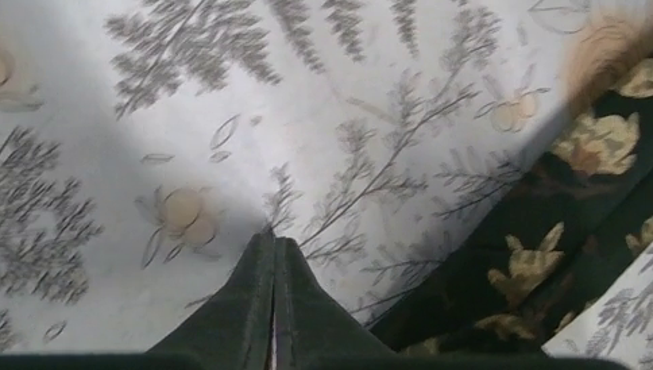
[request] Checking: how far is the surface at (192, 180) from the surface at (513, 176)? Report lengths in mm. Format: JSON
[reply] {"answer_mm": 106}
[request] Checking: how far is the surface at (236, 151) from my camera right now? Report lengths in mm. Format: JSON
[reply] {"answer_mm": 145}
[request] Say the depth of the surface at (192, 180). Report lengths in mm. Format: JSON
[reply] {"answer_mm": 141}
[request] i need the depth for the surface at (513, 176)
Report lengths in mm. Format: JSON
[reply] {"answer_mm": 191}
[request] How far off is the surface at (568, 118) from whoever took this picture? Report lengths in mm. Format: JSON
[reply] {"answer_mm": 199}
